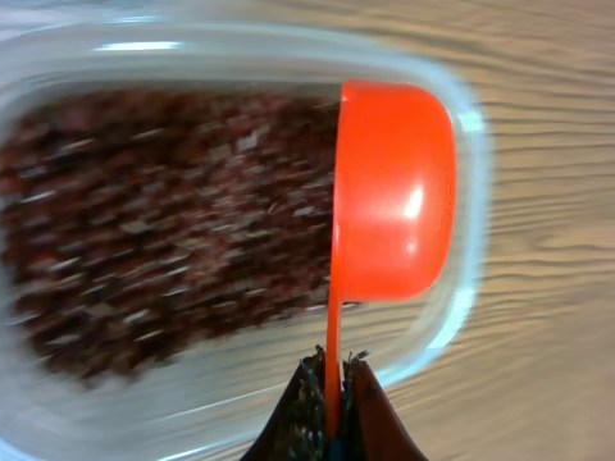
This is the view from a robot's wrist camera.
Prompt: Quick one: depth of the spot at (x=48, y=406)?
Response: Its depth is about 18 cm.

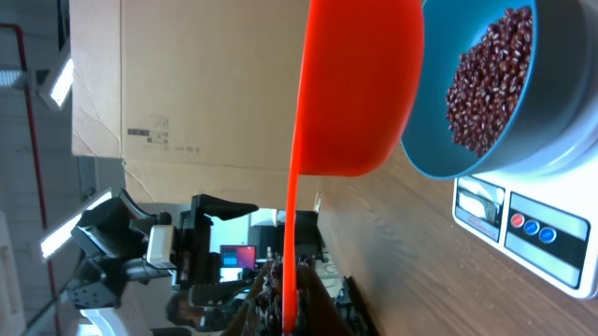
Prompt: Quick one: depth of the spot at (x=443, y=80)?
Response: Its depth is about 31 cm.

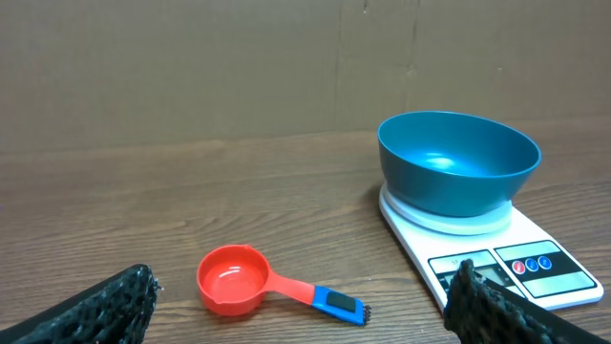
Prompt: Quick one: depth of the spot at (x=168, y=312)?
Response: Its depth is about 28 cm.

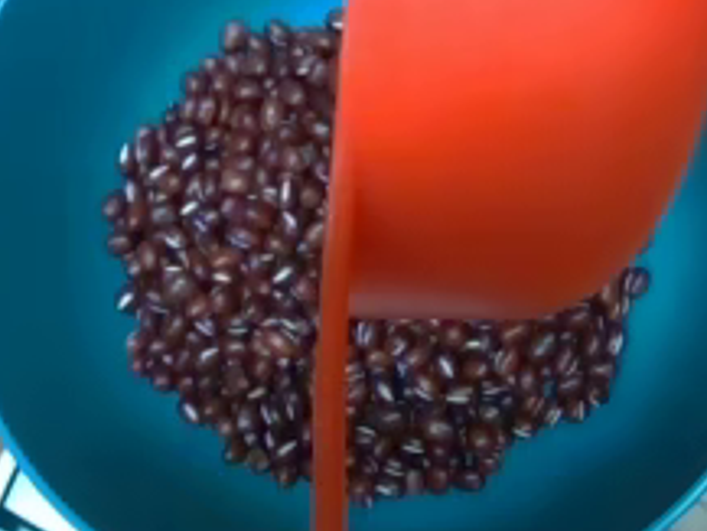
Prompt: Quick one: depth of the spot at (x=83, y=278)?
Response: Its depth is about 24 cm.

